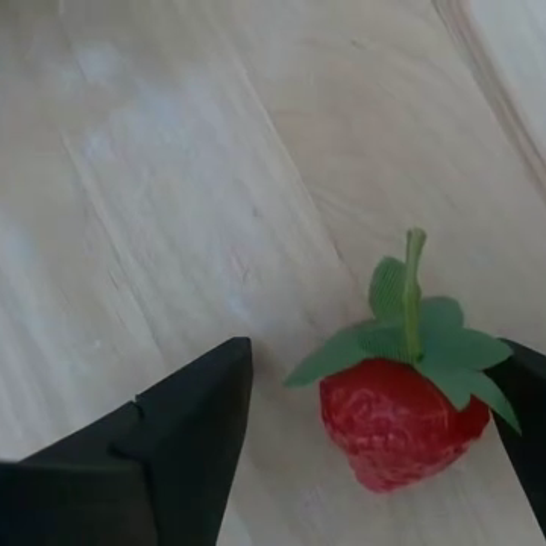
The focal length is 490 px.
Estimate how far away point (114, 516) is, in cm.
5.1
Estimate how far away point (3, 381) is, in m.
0.107
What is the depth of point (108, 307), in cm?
10.7
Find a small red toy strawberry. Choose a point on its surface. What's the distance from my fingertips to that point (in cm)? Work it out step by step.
Where the fingertips would meet: pixel (374, 363), depth ~ 11.0 cm
Small red toy strawberry: pixel (410, 392), depth ~ 8.6 cm
Ahead = object depth - fingertip depth = 8.6 - 11.0 = -2.4 cm
Right of the fingertips ~ 0.4 cm
Down from the fingertips ~ 0.1 cm
Straight-line distance = sqrt(ahead**2 + right**2 + down**2) = sqrt((-2.4)**2 + 0.4**2 + 0.1**2) = 2.4 cm
